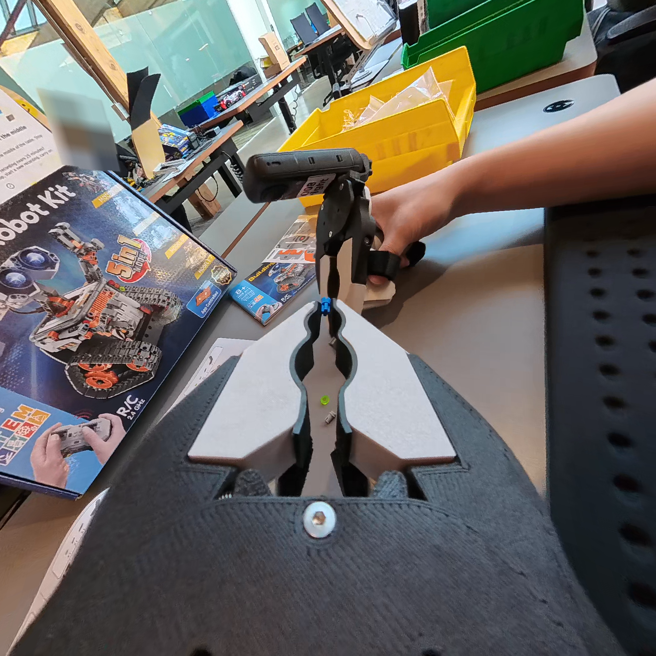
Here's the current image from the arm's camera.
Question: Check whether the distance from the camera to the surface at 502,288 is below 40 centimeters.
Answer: Yes.

